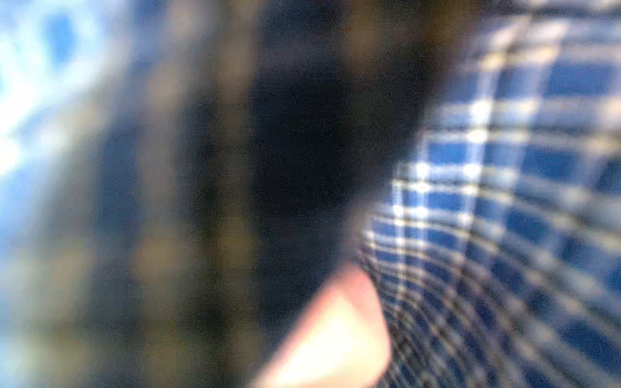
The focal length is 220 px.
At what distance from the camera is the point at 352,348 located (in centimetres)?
6.6

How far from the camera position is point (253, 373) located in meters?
0.06

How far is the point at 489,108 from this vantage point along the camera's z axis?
0.06 m

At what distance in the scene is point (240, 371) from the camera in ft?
0.22

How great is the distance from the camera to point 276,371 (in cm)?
6.2

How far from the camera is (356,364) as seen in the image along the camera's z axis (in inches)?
2.48

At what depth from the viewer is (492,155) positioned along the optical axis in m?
0.06
